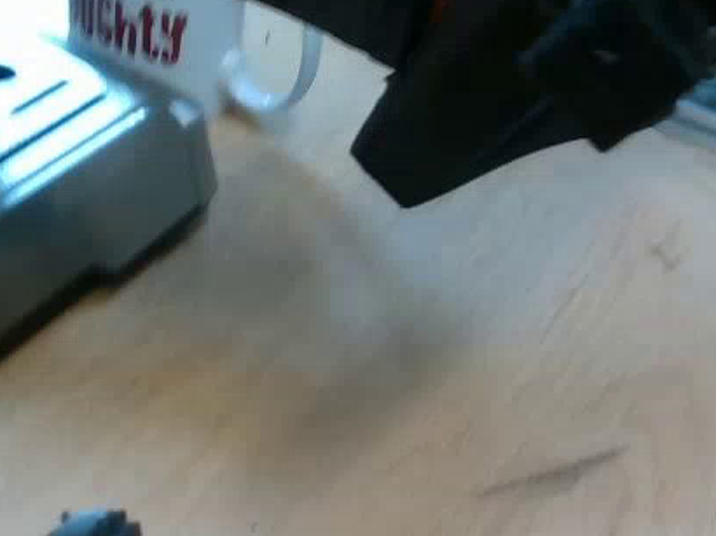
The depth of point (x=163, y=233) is 428 millimeters.
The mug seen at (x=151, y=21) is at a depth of 478 millimeters.
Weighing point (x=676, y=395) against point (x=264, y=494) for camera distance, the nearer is point (x=264, y=494).
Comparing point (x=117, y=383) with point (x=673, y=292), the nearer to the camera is point (x=117, y=383).
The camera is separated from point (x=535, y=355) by 433 millimeters.
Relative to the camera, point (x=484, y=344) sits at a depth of 432 millimeters.
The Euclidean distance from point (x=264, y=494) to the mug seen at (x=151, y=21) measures 229 millimeters.
